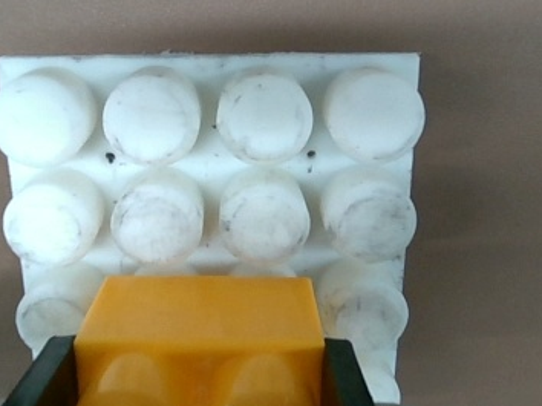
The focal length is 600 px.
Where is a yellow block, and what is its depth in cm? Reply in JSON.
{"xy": [199, 357], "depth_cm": 13.9}
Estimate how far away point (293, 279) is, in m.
0.171
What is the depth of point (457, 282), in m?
0.208
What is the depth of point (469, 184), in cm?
19.8
